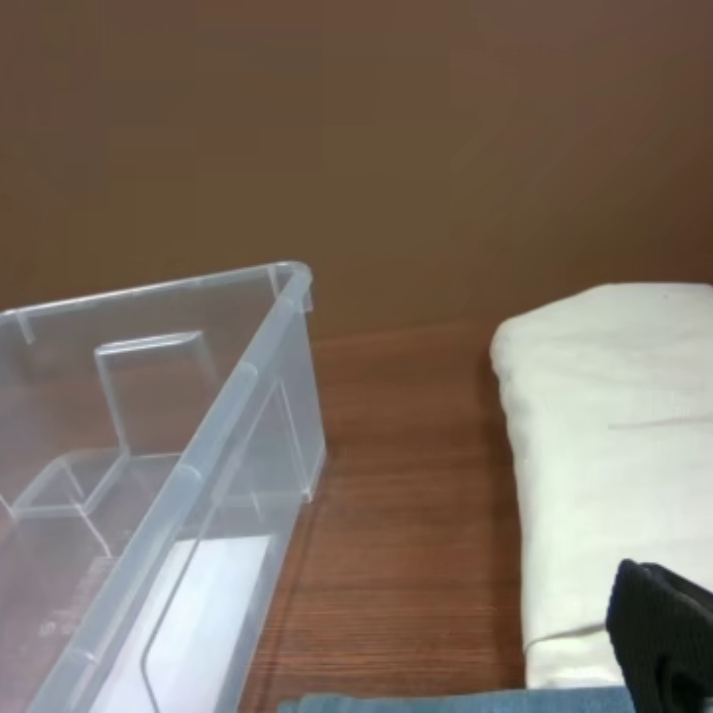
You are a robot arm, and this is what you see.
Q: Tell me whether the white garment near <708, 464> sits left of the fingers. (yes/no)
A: No
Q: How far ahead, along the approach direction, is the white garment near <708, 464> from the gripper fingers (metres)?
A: 0.187 metres
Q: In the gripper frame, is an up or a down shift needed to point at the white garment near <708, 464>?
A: Down
